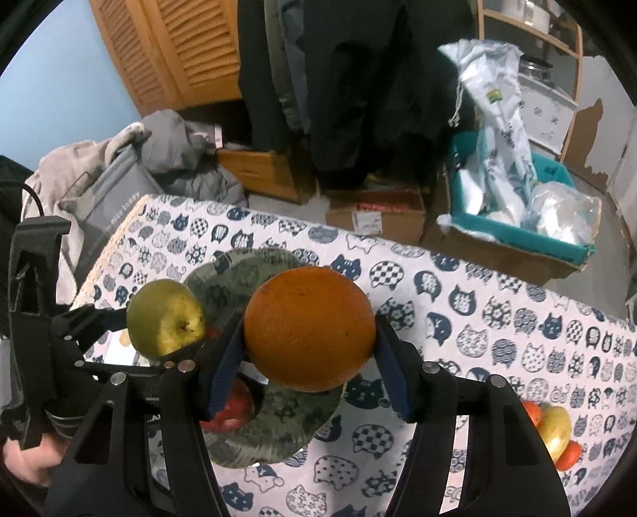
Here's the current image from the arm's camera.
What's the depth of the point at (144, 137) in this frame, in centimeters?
56.9 centimeters.
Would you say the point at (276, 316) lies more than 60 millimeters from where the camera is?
Yes.
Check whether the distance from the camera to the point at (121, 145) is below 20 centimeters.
No.
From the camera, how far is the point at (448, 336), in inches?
9.0 inches.
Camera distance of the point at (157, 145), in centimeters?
60.5 centimeters.
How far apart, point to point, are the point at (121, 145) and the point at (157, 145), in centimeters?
13.4 centimeters.
